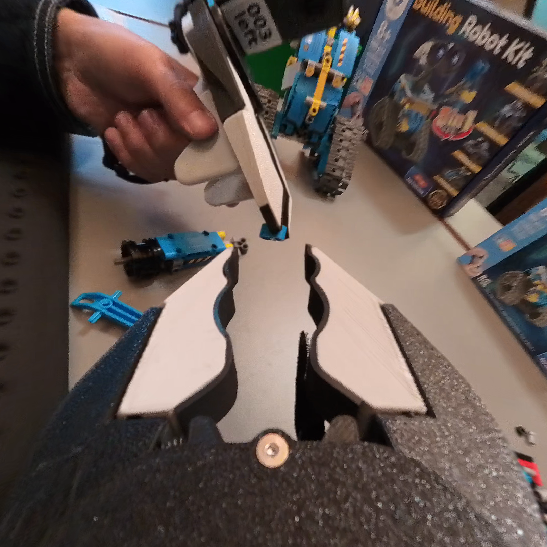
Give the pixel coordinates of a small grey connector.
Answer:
(241, 244)

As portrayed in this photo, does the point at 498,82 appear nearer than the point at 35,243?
No

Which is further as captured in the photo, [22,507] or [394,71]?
[394,71]

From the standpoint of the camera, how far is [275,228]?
15.1cm

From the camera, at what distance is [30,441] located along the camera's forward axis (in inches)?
5.16

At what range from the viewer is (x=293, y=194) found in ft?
1.189

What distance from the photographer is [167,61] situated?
17.5cm

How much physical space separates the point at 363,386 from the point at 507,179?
12.308 feet

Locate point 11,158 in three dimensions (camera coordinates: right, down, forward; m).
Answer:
(-0.213, -0.093, 0.227)

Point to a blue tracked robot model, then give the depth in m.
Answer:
(320,100), 0.314 m

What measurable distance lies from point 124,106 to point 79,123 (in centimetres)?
5.0

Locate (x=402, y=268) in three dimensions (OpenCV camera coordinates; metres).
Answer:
(0.163, -0.006, 0.339)

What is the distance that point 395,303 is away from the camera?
0.297 m

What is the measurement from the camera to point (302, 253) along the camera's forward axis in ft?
0.980

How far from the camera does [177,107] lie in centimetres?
16.1

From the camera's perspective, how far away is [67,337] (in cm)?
17.4

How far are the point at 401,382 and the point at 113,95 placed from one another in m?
0.246

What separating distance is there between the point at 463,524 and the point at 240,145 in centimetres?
15.8
